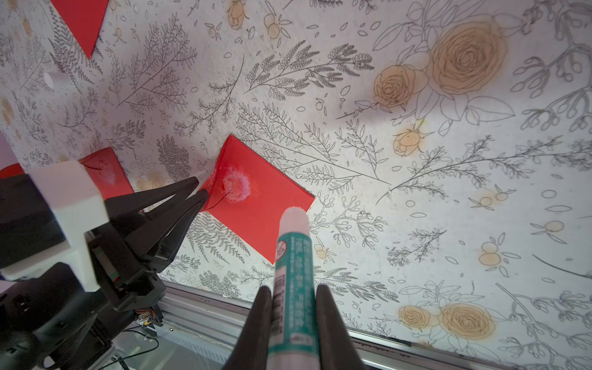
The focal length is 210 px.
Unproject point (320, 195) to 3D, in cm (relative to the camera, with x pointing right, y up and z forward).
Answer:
(2.6, -1.1, 19.0)

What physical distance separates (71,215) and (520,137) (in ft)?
0.847

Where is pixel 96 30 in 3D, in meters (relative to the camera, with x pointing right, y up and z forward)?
(-0.228, 0.164, 0.240)

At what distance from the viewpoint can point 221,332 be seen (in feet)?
1.038

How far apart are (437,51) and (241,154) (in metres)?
0.171

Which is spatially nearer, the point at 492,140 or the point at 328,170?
the point at 492,140

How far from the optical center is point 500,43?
11.5cm

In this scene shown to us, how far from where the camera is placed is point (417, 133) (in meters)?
0.144

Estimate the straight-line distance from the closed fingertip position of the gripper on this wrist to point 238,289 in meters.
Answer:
0.220

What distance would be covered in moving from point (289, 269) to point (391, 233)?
0.122 m

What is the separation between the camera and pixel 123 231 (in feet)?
0.556

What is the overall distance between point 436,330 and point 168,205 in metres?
0.261

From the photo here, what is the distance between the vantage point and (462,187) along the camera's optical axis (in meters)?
0.144

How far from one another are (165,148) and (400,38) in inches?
10.32

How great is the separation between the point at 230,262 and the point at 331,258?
140 millimetres

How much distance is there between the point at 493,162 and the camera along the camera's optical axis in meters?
0.133

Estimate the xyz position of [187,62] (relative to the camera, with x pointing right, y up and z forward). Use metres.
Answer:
(-0.103, 0.110, 0.204)

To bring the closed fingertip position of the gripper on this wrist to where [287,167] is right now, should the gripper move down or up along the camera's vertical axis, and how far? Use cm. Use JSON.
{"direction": "up", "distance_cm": 6.3}

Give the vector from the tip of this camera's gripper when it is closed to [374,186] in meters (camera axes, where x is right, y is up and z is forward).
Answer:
(0.066, 0.048, 0.073)

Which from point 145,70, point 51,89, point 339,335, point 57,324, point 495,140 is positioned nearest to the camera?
point 339,335

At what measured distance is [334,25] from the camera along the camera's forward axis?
0.475 feet

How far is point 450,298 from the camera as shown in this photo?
6.69 inches

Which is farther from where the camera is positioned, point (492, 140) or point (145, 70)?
point (145, 70)

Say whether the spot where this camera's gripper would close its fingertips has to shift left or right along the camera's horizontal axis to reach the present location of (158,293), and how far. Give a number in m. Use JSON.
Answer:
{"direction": "left", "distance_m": 0.115}

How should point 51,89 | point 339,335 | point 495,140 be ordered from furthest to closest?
point 51,89, point 495,140, point 339,335

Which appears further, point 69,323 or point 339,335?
point 69,323

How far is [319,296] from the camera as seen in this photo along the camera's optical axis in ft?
0.273
